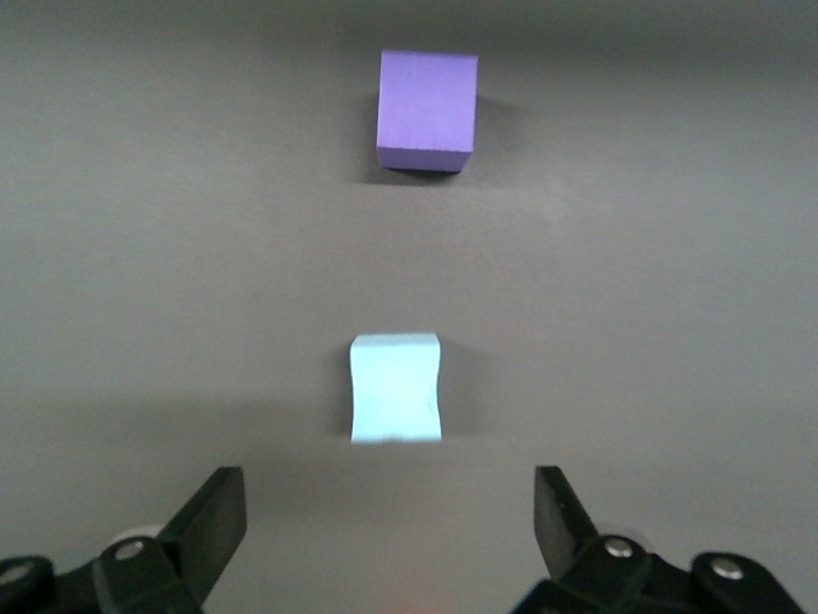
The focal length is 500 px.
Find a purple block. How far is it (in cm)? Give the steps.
Location: (427, 101)
Edges: (378, 108), (474, 114)
Size in pixels = sqrt((474 - 378)^2 + (114 - 108)^2) = 96 px
True size ≈ 6.1 cm
Distance from the camera = focal length * true size / size in pixels = 500 * 6.1 / 96 = 31.8 cm
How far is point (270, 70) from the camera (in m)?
0.366
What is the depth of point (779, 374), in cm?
38.7
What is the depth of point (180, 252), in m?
0.373
